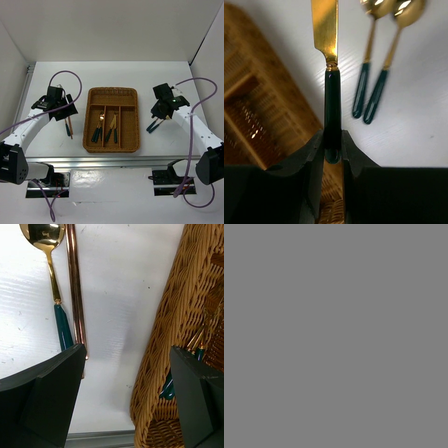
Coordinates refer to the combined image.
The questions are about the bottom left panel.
Measured against the claw, the spoon @ (41, 227) lies left.
Relative to the camera, the spoon @ (41, 227) sits at a depth of 17.5cm.
